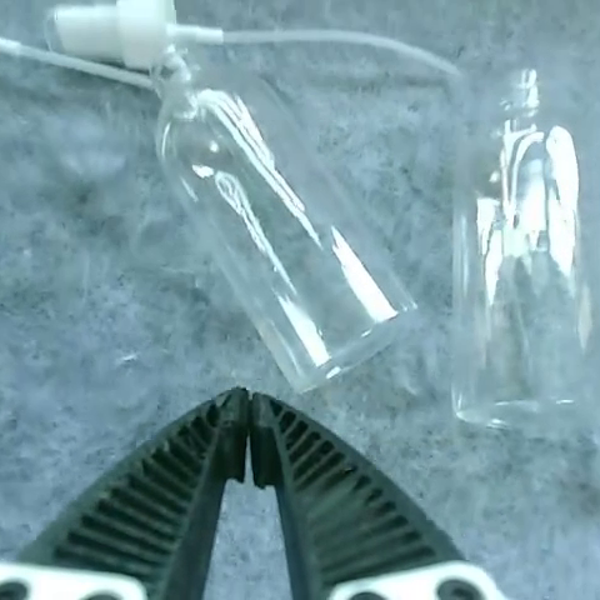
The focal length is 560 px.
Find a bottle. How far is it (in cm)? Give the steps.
Location: (310, 275)
Edge pixels: (174, 51), (365, 358)
Apparent span = √((365 − 174)² + (358 − 51)²) = 362 px
True span ≈ 12.2 cm
Distance = focal length × true span / apparent span = 560 × 12.2 / 362 = 18.9 cm
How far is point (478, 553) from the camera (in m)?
0.164
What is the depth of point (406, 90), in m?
0.210
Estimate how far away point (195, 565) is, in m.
0.090
